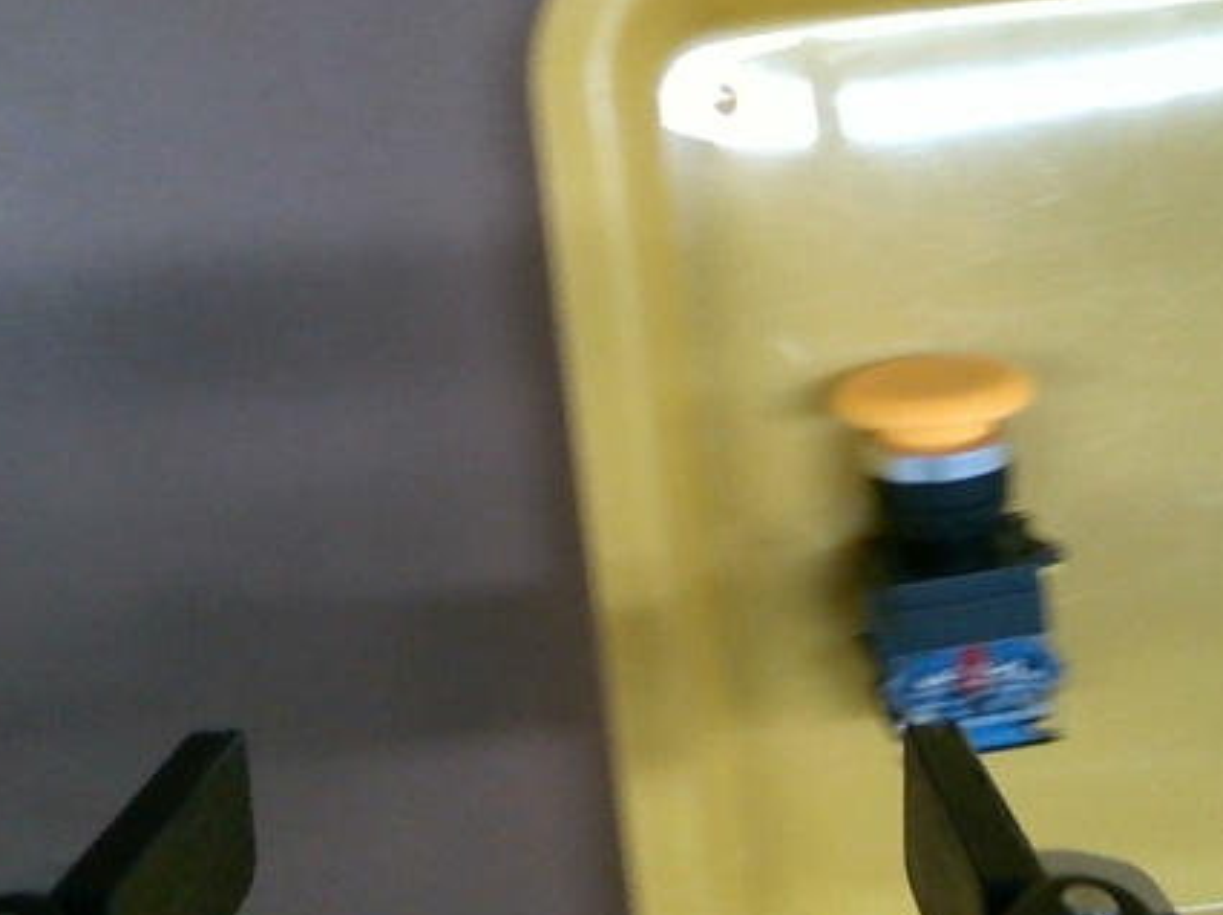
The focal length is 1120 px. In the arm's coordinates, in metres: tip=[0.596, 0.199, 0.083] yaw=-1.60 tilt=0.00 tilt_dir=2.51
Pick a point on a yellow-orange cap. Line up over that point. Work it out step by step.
Yellow-orange cap: at (933, 401)
Spot straight below the gripper: (594, 605)
Error right in the image ≈ 0.067 m
Error up in the image ≈ 0.041 m
Image right, in the arm's axes = (cos(yaw), sin(yaw)) = (cos(-1.60), sin(-1.60)) = (-0.029, -1.000)
Image up, in the arm's axes = (-sin(yaw), cos(yaw)) = (1.000, -0.029)
Move = error right · image right + error up · image up = 0.067 · (-0.029, -1.000) + 0.041 · (1.000, -0.029) = (0.039, -0.068) m
Target = tip + move = (0.596, 0.199) + (0.039, -0.068) = (0.635, 0.131) m
Distance to move = √(0.039² + (-0.068)²) = 0.078 m
Lined up to begin with (within 0.02 m)? 0.078 ≥ 0.02, so no
